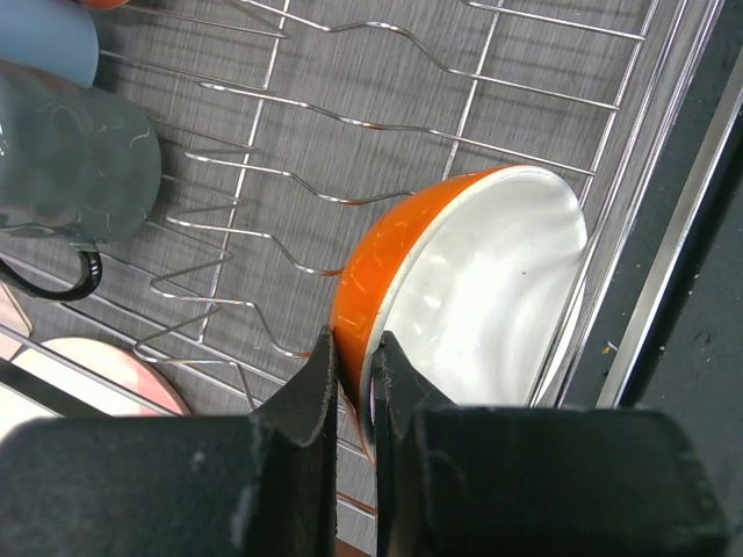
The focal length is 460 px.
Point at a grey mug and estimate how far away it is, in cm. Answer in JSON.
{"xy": [81, 163], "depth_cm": 21.5}
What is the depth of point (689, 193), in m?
0.211
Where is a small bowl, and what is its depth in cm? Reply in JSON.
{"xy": [466, 269], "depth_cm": 18.7}
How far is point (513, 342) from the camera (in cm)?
19.4
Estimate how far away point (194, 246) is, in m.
0.292
